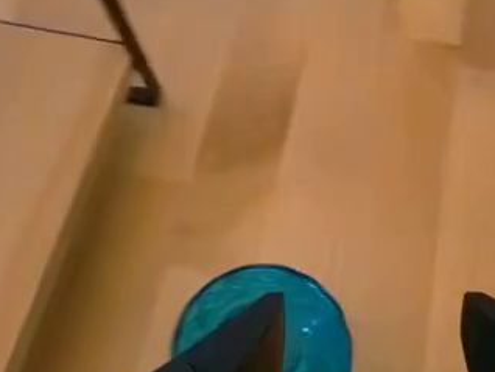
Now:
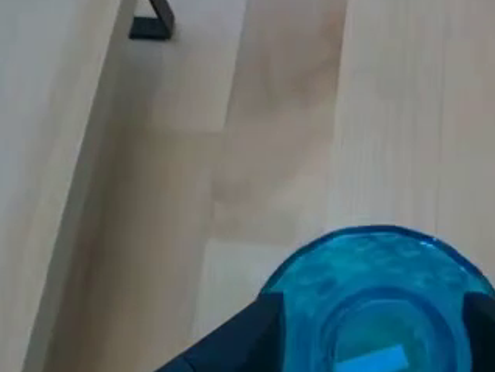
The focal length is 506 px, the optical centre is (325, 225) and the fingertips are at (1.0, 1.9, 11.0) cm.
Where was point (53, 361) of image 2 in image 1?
[29, 365]
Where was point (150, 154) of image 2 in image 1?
[130, 197]
